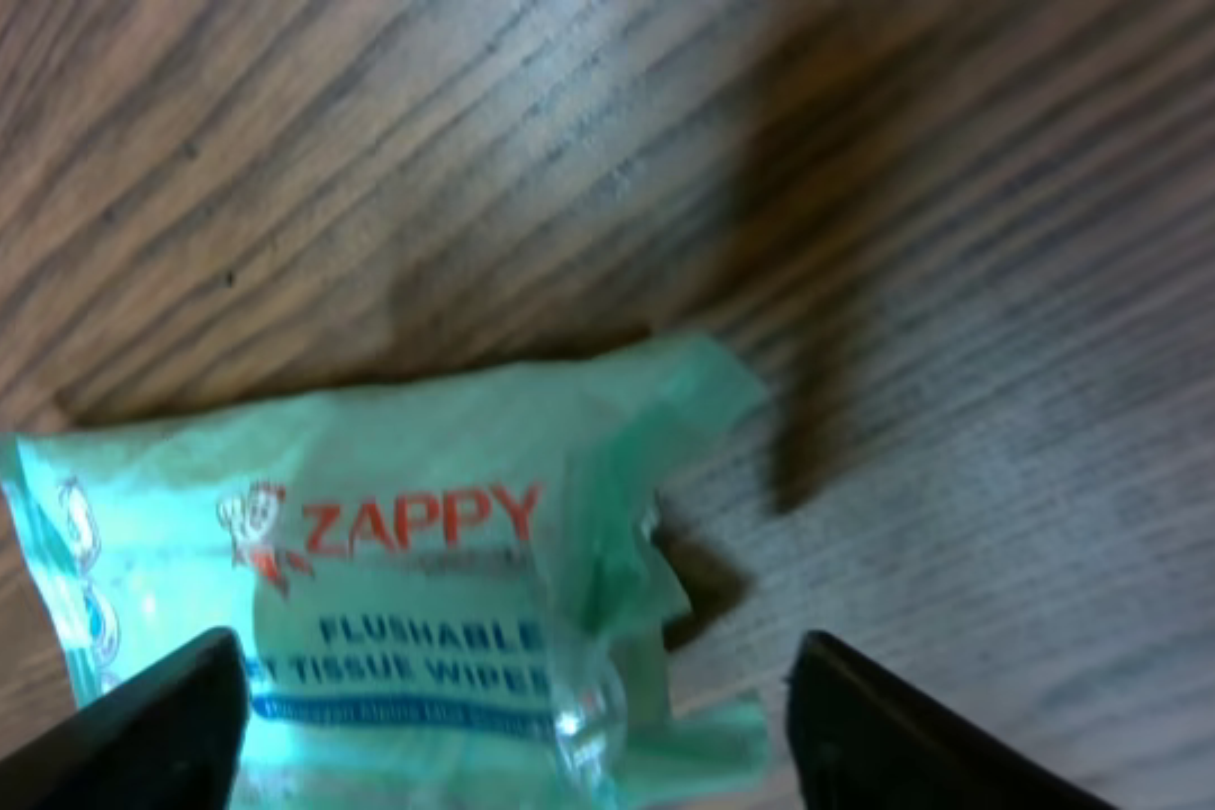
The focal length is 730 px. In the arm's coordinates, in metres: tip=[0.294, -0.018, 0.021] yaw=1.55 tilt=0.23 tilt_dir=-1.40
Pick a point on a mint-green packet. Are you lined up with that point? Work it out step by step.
Mint-green packet: pixel (397, 527)
Spot straight below the gripper: (511, 669)
Offset right in the image: about -0.014 m
Offset up in the image: about 0.021 m
Image right, in the arm's axes = (cos(yaw), sin(yaw)) = (cos(1.55), sin(1.55)) = (0.021, 1.000)
Image up, in the arm's axes = (-sin(yaw), cos(yaw)) = (-1.000, 0.021)
Move = offset right * image right + offset up * image up = -0.014 * (0.021, 1.000) + 0.021 * (-1.000, 0.021) = (-0.021, -0.014) m
Target = tip + move = (0.294, -0.018) + (-0.021, -0.014) = (0.273, -0.032) m
Distance to move = sqrt((-0.021)^2 + (-0.014)^2) = 0.025 m
Lined up (within 0.02 m)? 0.025 >= 0.02, so no
